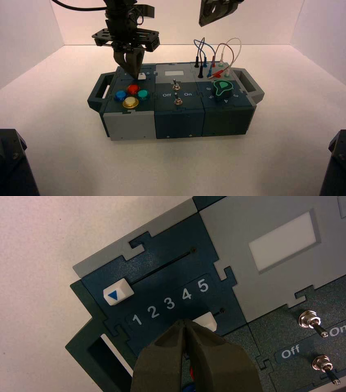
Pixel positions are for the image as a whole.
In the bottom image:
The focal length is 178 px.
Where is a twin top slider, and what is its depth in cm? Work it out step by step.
Position in the image: (118, 294)
Endpoints: (105, 299), (129, 285)
Size in the image = sqrt((129 - 105)^2 + (299 - 285)^2) = 28 px
Physical size: about 1.9 cm
Distance = focal length * physical size / size in the image = 178 * 1.9 / 28 = 12.1 cm
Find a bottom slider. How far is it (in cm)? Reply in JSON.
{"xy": [205, 320], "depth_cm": 14.1}
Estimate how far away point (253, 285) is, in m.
0.14
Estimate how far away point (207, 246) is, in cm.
12.9
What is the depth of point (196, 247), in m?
0.13
